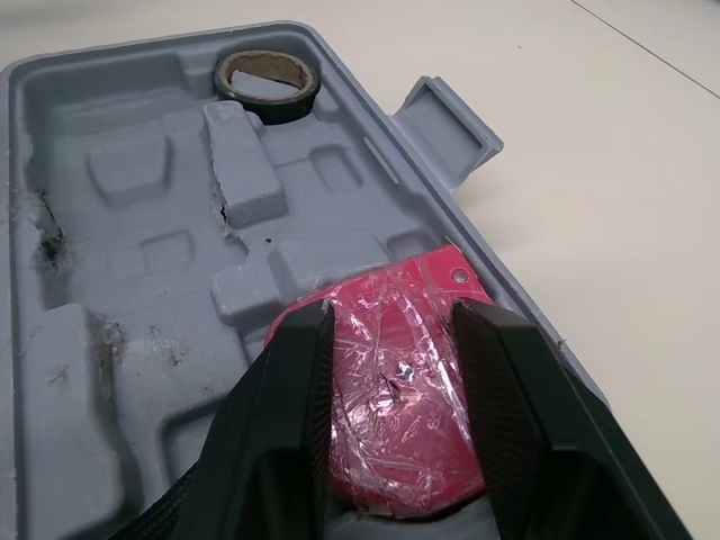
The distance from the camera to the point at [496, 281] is 11.9 cm.
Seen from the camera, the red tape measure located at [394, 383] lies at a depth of 9.7 cm.
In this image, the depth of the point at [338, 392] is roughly 9.6 cm.
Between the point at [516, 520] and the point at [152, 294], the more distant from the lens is the point at [152, 294].
